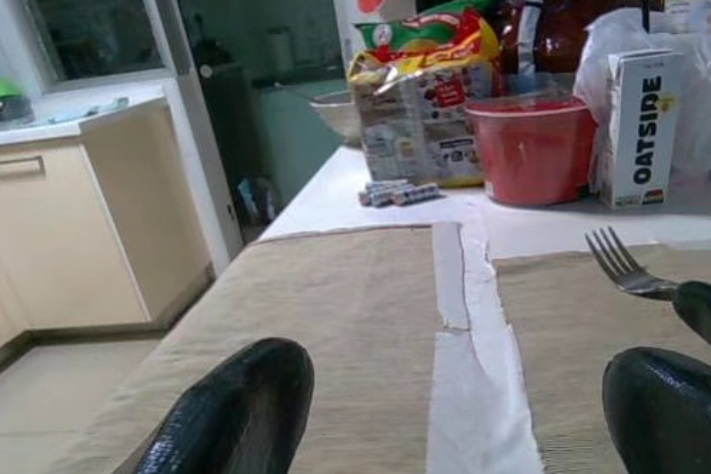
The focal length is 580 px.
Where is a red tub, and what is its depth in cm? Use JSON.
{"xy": [534, 140], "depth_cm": 47.6}
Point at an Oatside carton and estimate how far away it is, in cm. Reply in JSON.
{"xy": [646, 76], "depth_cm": 42.2}
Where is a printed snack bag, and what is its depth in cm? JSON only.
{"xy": [411, 96], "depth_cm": 56.4}
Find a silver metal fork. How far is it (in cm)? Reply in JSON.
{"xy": [627, 274], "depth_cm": 36.4}
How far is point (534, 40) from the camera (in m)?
0.560
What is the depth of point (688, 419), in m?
0.077
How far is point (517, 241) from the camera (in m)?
0.445
